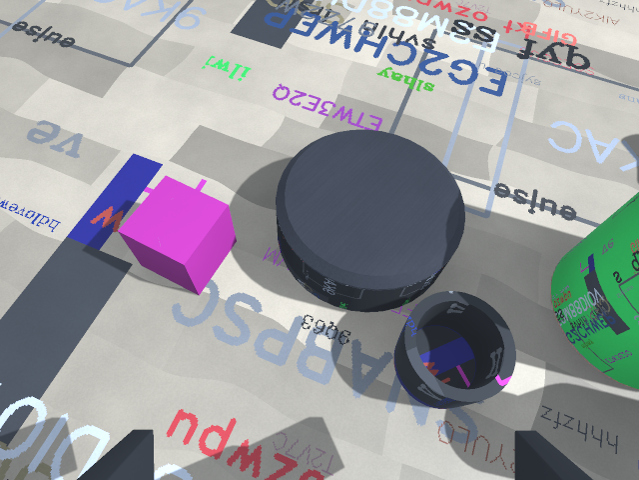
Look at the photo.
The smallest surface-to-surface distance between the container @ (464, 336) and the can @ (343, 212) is 0.3 inches.
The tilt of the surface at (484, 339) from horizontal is 86°.
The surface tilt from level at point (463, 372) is 0°.
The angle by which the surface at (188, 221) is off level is 0°.
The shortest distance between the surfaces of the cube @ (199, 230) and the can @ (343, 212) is 0.8 inches.
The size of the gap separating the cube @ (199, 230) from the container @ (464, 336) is 3.5 inches.
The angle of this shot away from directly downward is 29°.
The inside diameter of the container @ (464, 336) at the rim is 1.3 inches.
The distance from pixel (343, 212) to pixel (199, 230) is 2.4 inches.
